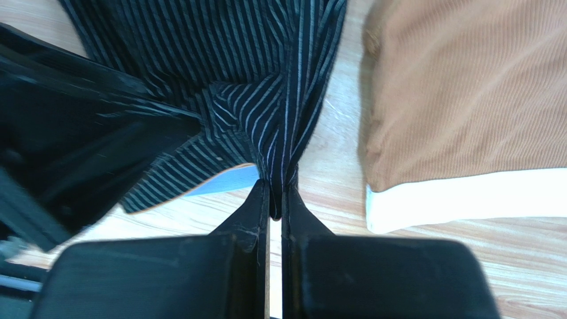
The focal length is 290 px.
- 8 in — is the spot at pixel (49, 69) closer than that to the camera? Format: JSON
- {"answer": true}
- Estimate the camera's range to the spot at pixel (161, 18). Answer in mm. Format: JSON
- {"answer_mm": 163}
